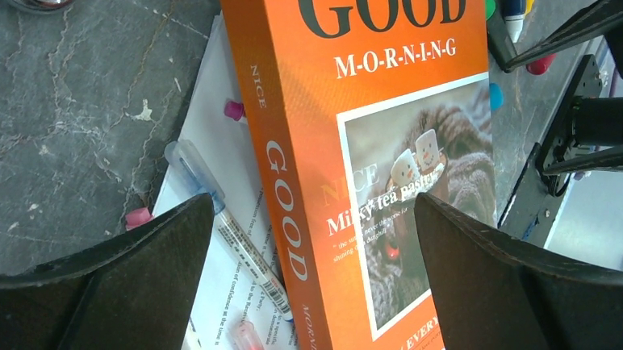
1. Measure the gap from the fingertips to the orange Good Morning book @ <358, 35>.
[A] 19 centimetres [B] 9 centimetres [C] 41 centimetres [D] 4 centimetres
[B]
